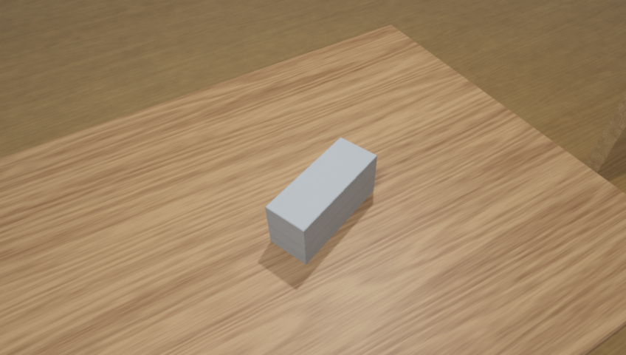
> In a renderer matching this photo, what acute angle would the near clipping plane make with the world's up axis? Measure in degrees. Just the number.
47
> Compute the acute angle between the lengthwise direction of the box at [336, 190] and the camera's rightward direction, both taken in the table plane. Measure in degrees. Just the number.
52
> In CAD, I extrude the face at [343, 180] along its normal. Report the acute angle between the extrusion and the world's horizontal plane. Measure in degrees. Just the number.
90
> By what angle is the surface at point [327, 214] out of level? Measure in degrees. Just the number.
90
